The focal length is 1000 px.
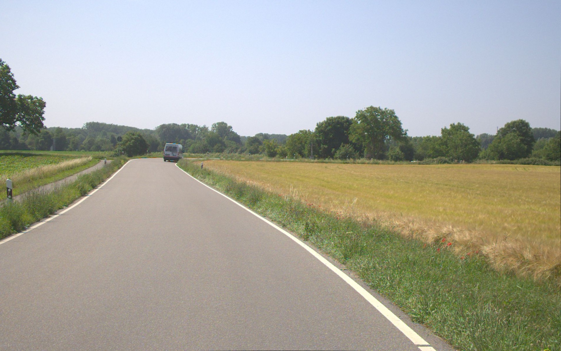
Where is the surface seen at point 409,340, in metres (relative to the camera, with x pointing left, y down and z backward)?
(-1.15, 1.46, -8.75)

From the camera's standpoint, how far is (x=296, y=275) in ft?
45.4

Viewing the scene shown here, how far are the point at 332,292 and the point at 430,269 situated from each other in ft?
5.37

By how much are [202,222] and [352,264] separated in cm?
1074

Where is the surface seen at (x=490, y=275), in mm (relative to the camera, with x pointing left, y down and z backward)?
(-2961, 1432, -14002)

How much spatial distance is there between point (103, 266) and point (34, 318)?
16.9 feet

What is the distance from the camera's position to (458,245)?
16.2 m

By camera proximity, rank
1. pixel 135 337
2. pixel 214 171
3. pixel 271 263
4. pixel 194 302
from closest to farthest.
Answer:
pixel 135 337, pixel 194 302, pixel 271 263, pixel 214 171

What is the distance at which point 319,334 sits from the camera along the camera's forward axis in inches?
353

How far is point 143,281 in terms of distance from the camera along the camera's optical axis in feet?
43.0

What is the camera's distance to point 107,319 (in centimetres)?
992

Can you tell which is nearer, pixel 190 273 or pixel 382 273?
pixel 382 273

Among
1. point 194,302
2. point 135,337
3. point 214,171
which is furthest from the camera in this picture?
point 214,171

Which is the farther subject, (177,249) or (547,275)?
(177,249)

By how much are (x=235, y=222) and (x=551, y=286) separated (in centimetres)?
1486

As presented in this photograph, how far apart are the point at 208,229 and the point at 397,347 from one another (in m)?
14.7

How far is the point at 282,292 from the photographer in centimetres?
1208

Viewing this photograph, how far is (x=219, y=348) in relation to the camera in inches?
330

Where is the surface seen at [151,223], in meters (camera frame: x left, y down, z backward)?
(3.15, 1.27, -24.75)

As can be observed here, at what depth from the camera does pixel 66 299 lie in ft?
37.7

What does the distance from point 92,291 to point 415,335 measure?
15.1ft

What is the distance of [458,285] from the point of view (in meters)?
11.6

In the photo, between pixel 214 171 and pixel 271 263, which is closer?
pixel 271 263
